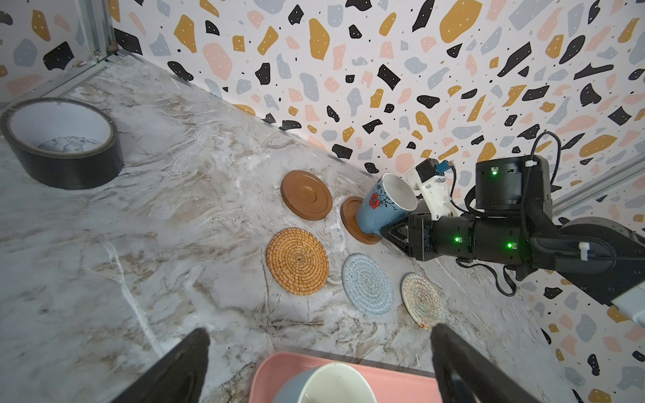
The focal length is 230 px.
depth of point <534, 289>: 701 millimetres
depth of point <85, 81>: 359 millimetres
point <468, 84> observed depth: 481 millimetres
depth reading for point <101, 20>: 403 millimetres
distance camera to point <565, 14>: 395 millimetres
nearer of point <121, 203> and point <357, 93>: Point <121, 203>
